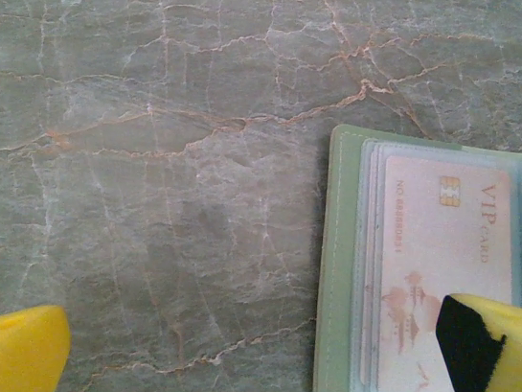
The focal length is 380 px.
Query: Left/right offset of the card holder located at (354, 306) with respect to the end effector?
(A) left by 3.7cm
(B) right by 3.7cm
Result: (B)
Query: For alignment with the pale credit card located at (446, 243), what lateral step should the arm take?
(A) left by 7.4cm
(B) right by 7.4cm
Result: (B)
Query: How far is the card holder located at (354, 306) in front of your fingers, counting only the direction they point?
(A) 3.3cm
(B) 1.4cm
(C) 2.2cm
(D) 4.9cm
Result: (A)
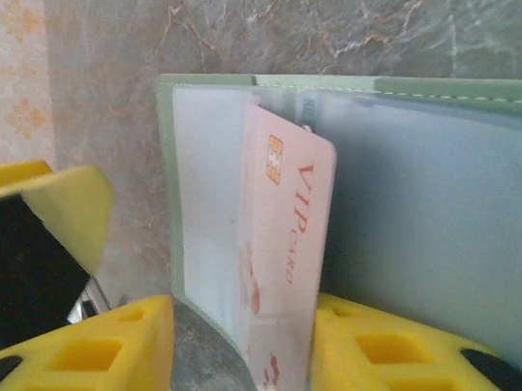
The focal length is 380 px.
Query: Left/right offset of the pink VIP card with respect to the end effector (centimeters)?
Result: Right by 1.2cm.
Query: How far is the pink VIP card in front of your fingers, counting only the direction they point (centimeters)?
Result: 1.3cm.
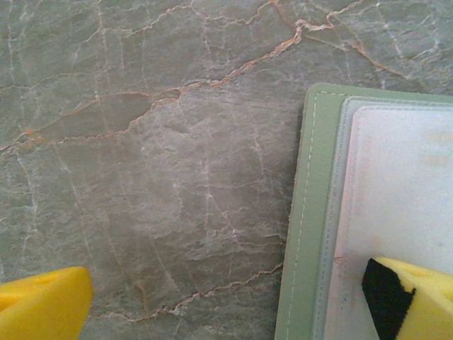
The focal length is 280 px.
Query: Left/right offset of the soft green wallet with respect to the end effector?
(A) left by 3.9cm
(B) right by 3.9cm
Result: (B)
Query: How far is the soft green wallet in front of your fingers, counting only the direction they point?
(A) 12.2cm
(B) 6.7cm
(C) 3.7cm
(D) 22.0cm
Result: (C)
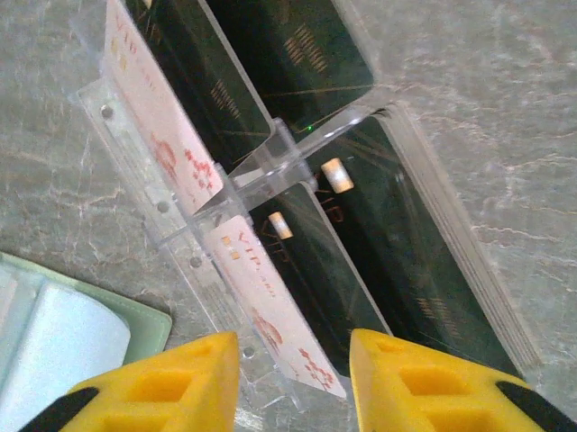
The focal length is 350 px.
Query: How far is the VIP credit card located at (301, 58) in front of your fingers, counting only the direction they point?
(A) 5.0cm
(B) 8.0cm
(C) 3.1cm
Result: (A)
